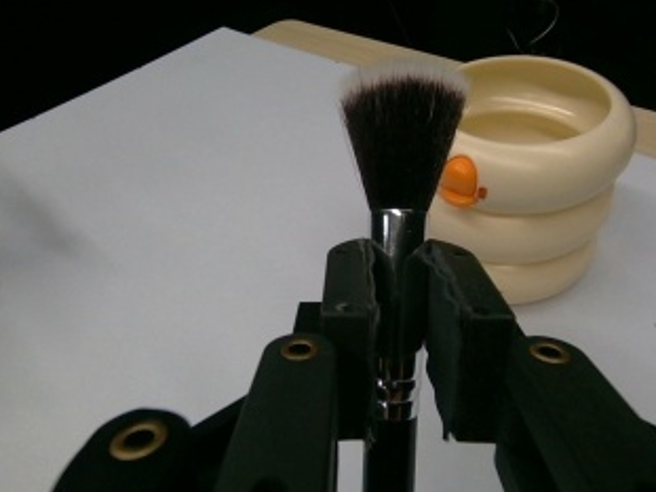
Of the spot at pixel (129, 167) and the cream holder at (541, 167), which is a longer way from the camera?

My answer is the spot at pixel (129, 167).

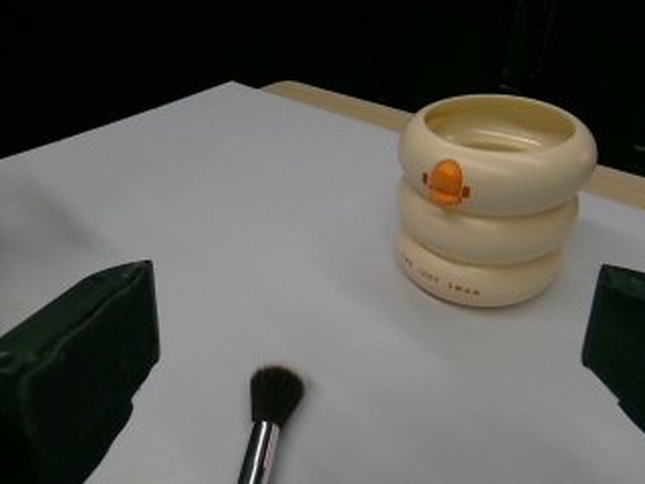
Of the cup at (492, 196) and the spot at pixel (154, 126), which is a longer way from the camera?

My answer is the spot at pixel (154, 126).

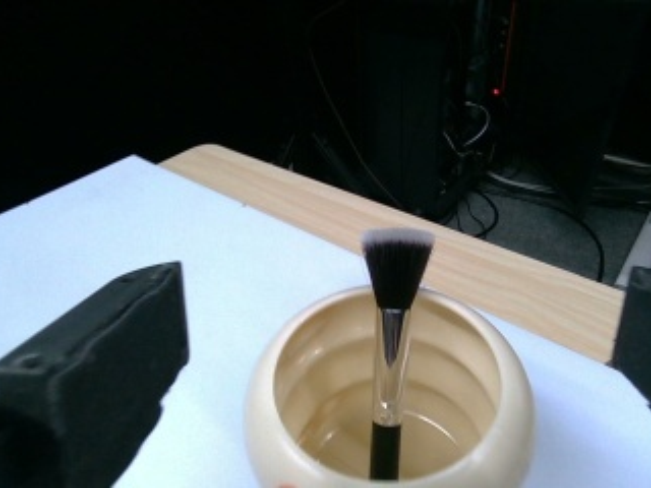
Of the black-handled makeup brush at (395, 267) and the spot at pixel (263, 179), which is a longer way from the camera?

My answer is the spot at pixel (263, 179).

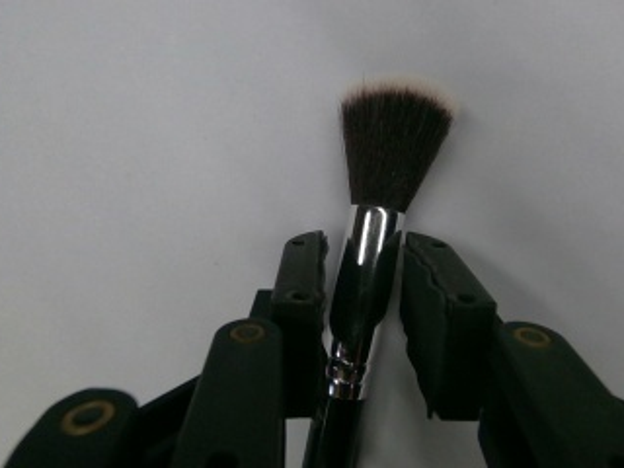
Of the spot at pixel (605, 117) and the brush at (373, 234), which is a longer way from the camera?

My answer is the spot at pixel (605, 117).

